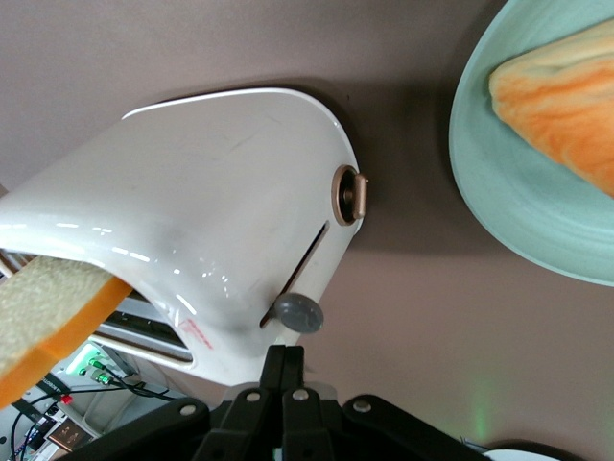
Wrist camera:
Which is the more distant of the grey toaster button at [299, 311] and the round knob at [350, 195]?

round knob

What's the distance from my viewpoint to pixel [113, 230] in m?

0.164

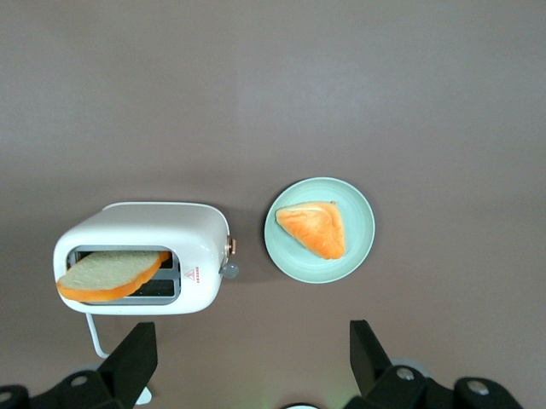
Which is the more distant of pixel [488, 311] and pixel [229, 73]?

pixel [488, 311]

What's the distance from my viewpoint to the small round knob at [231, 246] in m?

0.571

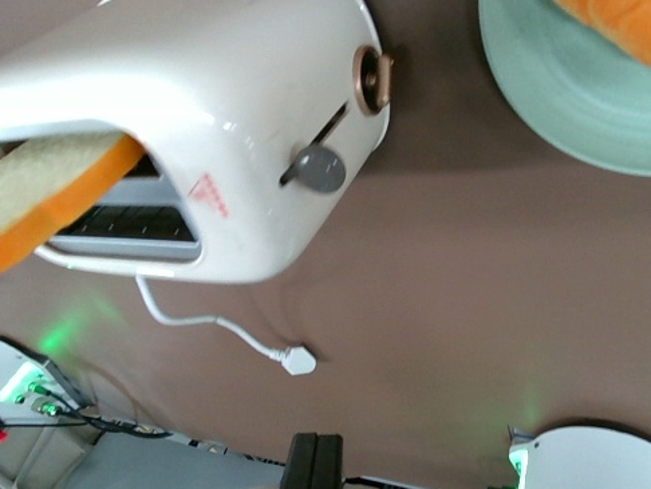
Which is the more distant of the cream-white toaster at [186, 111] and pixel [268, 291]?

pixel [268, 291]

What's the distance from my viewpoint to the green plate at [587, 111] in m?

0.298

